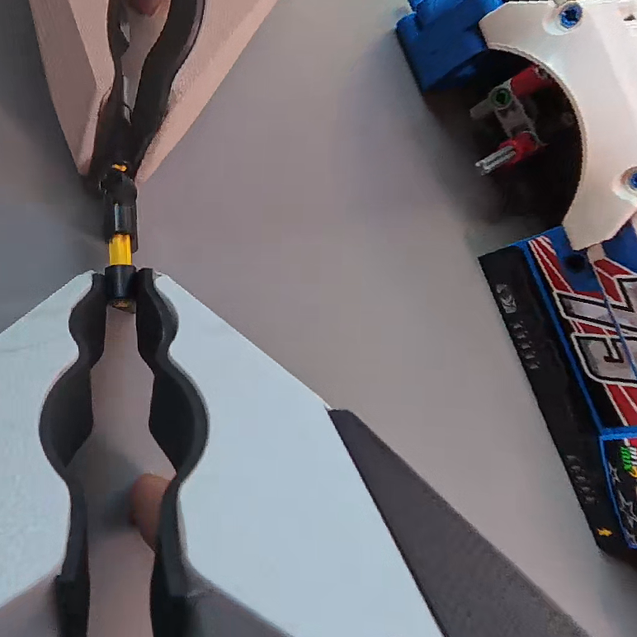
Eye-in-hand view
### Which of the spot at pixel column 569, row 252 and the spot at pixel column 345, row 414 is at the greater distance from the camera? Tell me briefly.
My answer is the spot at pixel column 569, row 252.

### Where along the depth axis is the spot at pixel column 170, row 222, counting from the camera? Tell me briefly.
The depth is 16.5 cm.

### does the camera sit more than 6 cm from the spot at pixel column 215, row 349
Yes

### The spot at pixel column 73, row 88 is less than 25 cm from camera, true?
Yes

### Camera-to-spot at pixel column 245, row 153 range? Tell me briefly.
About 18.5 cm from the camera.

### Calculate the distance from the spot at pixel column 345, row 414 to the spot at pixel column 245, row 153. Tell me briefly.
Around 10.8 cm, point to point.

### Estimate the real-world distance between the spot at pixel column 215, row 349 and the spot at pixel column 73, row 88. Tell me briefly.
Approximately 6.9 cm.

